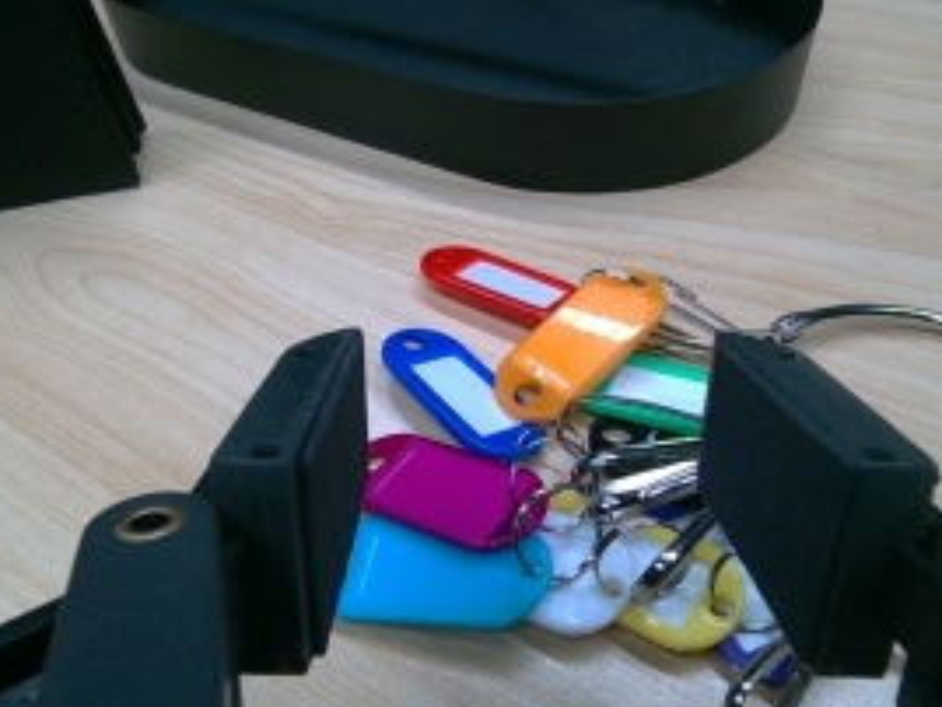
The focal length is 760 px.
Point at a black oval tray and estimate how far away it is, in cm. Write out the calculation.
Pixel: (586, 68)
Opposite edges: (138, 68), (803, 68)
Span in pixels = 803 - 138 = 665 px
True span ≈ 24.2 cm
Distance from the camera = focal length * true span / span in pixels = 760 * 24.2 / 665 = 27.7 cm
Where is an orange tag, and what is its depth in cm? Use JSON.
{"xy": [607, 316], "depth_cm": 17.4}
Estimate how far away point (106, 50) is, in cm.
23.6
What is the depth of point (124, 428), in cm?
17.8
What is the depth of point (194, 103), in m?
0.284
